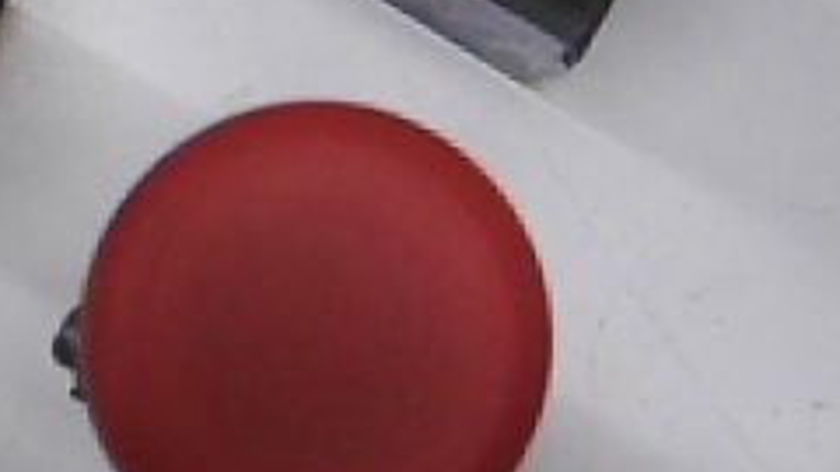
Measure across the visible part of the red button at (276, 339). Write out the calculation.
True size ≈ 3.7 cm
Edge pixels: (82, 339), (547, 339)
Apparent size = 547 - 82 = 465 px
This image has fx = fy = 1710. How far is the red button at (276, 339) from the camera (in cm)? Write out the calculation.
Distance = focal length × true size / apparent size = 1710 × 3.7 / 465 = 13.6 cm
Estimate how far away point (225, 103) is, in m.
0.21
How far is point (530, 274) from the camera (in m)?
0.14
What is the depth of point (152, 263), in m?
0.14
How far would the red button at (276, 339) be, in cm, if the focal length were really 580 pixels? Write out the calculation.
Distance = focal length × true size / apparent size = 580 × 3.7 / 465 = 4.6 cm
